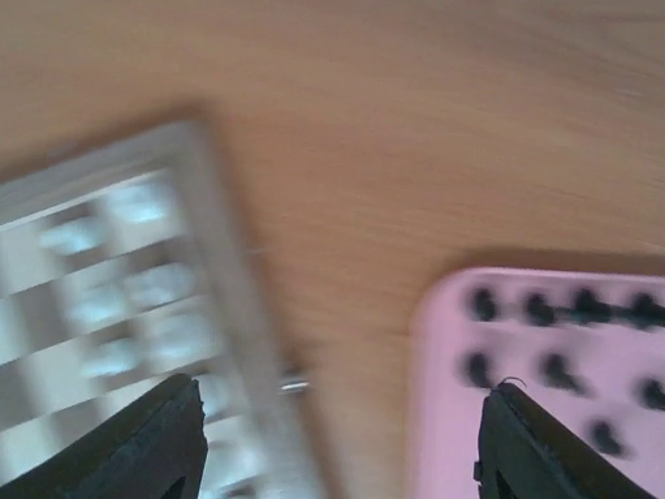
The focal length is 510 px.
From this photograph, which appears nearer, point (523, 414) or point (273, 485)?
point (523, 414)

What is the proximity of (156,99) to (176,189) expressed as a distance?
0.198 feet

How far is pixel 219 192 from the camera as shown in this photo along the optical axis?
0.253 m

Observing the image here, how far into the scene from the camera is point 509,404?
8.0cm

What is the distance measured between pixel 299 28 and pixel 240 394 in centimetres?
19.2

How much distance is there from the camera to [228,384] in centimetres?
25.0

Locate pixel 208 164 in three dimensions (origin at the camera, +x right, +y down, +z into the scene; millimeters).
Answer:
(-62, -43, 255)

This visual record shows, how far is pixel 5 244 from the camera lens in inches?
9.93

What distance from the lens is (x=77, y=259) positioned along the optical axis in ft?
0.824

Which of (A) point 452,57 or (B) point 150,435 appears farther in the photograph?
(A) point 452,57

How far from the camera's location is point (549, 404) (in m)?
0.266

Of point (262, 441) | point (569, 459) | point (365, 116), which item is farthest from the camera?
point (365, 116)

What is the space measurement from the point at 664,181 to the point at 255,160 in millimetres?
218

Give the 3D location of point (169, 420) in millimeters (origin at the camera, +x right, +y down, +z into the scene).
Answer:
(-24, 25, 77)

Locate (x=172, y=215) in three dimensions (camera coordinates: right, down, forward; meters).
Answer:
(-0.078, -0.017, 0.249)

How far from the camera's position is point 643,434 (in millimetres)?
265

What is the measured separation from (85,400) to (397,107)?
216mm

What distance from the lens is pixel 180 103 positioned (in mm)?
273

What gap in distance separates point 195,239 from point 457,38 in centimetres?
17.3

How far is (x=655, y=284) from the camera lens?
26.1 centimetres

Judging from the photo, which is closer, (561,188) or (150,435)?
(150,435)

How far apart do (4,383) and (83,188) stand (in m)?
0.103

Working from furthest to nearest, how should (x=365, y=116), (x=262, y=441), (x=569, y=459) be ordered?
(x=365, y=116), (x=262, y=441), (x=569, y=459)
